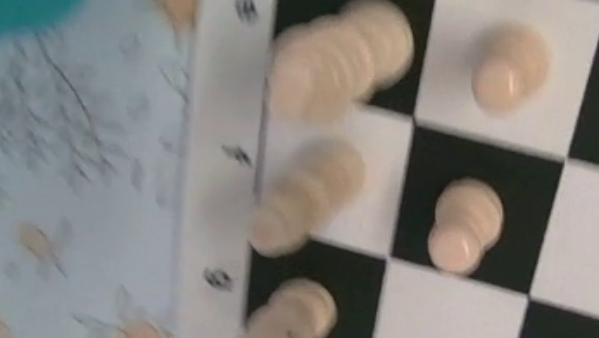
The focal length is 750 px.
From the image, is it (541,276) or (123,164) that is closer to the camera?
(541,276)

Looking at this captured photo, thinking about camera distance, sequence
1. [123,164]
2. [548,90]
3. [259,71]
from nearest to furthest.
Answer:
[548,90] → [259,71] → [123,164]

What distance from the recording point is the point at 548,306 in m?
0.178

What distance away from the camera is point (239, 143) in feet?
0.645

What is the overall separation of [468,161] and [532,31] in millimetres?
34

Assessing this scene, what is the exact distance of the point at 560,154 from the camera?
0.166 meters

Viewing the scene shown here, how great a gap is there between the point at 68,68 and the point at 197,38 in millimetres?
40

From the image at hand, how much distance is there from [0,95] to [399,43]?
0.115 metres

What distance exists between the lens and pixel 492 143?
172 millimetres

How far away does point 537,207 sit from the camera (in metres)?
0.172

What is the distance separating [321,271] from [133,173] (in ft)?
0.188

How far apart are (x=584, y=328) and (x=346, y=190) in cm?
6.9

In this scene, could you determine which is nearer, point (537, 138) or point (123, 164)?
point (537, 138)

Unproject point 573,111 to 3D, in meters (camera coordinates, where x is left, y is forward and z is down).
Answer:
(-0.062, 0.162, -0.013)

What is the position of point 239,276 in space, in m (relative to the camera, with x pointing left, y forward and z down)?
(0.015, 0.209, 0.030)

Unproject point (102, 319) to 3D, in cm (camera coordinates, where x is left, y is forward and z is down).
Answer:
(5.7, 23.4, 4.5)

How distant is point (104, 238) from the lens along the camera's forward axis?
0.224m

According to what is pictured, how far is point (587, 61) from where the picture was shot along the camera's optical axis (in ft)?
0.517

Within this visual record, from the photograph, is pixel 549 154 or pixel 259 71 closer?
pixel 549 154

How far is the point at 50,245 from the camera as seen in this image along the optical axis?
9.13 inches

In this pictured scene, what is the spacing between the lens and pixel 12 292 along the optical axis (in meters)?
0.243

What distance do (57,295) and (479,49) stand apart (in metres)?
0.147

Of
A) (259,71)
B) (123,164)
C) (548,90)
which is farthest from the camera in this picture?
(123,164)
